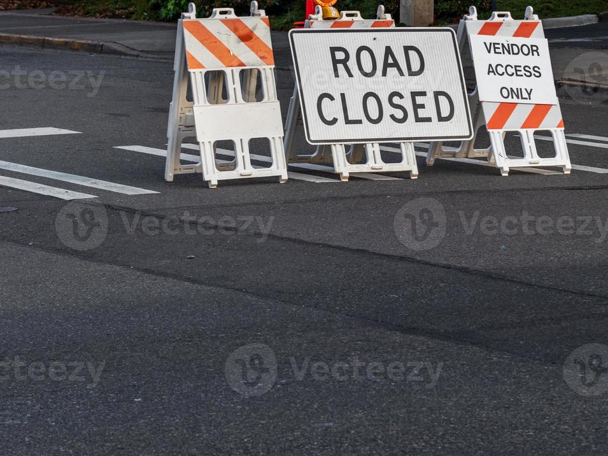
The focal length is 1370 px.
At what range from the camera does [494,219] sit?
9.10 metres

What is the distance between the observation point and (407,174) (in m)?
11.0

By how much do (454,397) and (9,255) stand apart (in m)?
3.57

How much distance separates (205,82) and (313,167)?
1.23 m

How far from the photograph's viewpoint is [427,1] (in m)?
22.2

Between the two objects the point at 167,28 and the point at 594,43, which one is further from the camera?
the point at 167,28

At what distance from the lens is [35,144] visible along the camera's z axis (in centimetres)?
1261

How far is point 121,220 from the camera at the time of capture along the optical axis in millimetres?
9140

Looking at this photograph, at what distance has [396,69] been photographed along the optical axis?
1096 centimetres

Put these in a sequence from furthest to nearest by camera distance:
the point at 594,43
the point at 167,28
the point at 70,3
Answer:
1. the point at 70,3
2. the point at 167,28
3. the point at 594,43

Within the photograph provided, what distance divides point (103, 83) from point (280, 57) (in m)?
3.56

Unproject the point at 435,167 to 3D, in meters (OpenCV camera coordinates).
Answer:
(1.11, -0.51, 11.48)

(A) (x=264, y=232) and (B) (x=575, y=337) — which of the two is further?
(A) (x=264, y=232)

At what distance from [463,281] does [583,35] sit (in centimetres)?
1612

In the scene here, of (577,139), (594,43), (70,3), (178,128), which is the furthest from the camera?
(70,3)

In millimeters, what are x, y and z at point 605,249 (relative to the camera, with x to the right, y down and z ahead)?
(1804, 131, 8152)

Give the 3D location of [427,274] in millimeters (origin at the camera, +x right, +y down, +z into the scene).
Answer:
(679, 257, 7498)

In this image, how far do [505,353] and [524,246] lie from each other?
2359mm

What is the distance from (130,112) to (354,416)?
1014 centimetres

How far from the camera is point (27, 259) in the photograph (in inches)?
314

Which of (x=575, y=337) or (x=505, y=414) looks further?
(x=575, y=337)

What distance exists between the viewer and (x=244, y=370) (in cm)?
575

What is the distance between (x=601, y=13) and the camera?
25942 millimetres
